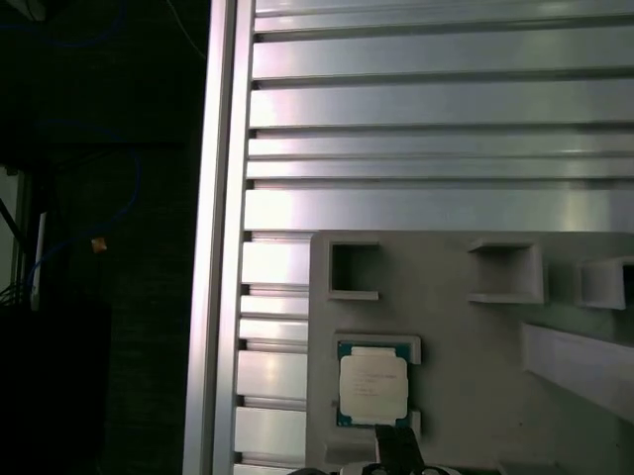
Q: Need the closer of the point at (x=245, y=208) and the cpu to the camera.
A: cpu
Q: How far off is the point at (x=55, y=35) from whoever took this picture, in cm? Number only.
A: 124.6
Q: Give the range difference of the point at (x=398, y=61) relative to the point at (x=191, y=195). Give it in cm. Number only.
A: -82.8
